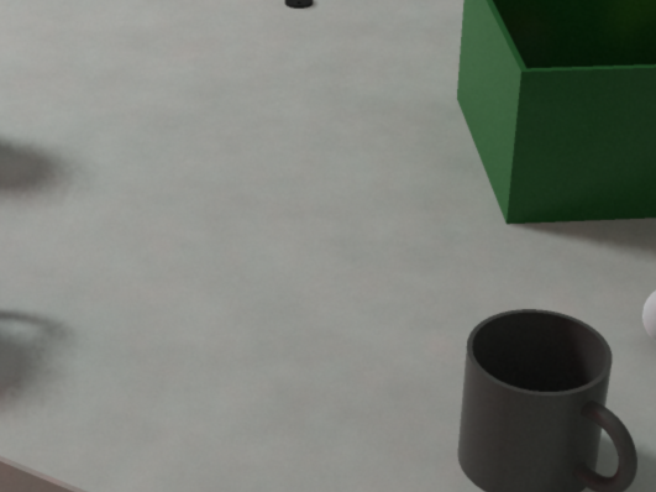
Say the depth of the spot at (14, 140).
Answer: 1.139 meters
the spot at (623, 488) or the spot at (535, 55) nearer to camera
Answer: the spot at (623, 488)
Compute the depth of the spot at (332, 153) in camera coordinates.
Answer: 1.130 meters
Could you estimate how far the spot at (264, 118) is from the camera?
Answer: 1.178 meters
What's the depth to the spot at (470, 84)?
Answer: 1.156 meters
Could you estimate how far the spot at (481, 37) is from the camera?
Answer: 1.107 meters
